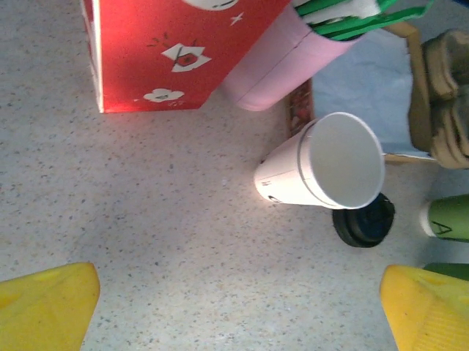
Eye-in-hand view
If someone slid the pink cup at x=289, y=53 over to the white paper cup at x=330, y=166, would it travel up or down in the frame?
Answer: down
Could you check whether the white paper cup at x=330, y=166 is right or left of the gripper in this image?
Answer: right
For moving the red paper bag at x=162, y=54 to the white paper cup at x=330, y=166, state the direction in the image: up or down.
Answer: down
